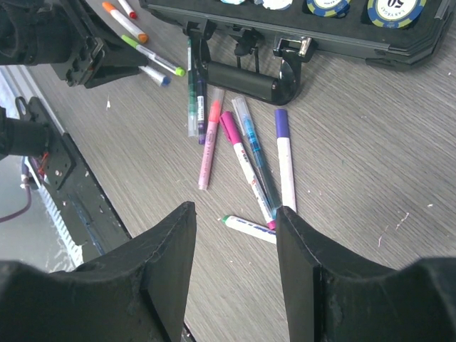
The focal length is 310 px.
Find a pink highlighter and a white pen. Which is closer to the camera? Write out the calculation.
Pink highlighter: pixel (228, 125), depth ~ 34.5 cm
White pen: pixel (283, 132), depth ~ 31.2 cm
Compare the depths: 31.2 < 34.5
Closer to the camera: white pen
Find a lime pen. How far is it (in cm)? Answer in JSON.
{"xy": [176, 69], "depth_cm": 39.5}
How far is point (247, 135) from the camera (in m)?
0.334
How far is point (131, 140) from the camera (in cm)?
44.5
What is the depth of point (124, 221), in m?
0.444
